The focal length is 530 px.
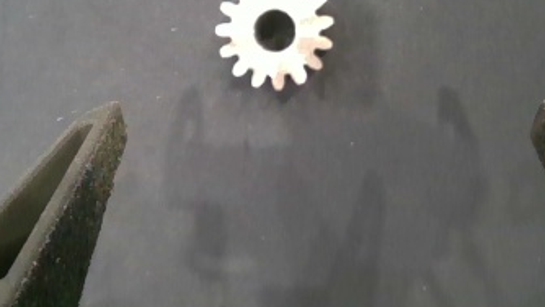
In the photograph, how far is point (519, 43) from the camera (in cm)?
20.5

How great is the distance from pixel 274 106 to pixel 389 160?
52 mm

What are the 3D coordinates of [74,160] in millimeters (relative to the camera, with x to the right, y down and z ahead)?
(-39, 1, 104)

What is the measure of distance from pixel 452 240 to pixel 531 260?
0.112 ft

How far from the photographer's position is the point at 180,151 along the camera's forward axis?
0.746ft

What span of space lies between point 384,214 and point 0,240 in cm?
16.6

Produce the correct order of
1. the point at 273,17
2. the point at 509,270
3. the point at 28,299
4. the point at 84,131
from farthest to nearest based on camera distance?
the point at 509,270, the point at 273,17, the point at 84,131, the point at 28,299

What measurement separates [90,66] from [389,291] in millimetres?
161

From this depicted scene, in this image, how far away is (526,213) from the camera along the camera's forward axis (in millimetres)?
219

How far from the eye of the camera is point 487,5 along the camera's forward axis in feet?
0.666

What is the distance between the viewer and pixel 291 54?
191mm

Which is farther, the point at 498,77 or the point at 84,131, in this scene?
the point at 498,77

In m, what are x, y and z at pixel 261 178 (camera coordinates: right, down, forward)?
(-0.004, 0.011, 0.227)

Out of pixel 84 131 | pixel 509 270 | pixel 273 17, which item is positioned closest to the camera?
pixel 84 131

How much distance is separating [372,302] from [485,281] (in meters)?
0.049

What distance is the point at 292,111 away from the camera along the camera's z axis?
21.9cm

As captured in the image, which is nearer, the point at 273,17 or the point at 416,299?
the point at 273,17

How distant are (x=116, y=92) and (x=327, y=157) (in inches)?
3.66

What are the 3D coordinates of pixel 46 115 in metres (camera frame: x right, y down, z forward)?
(-0.097, -0.017, 0.229)

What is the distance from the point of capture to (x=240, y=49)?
192mm

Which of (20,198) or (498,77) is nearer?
(20,198)

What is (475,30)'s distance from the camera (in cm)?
20.5

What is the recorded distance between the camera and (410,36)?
0.208m
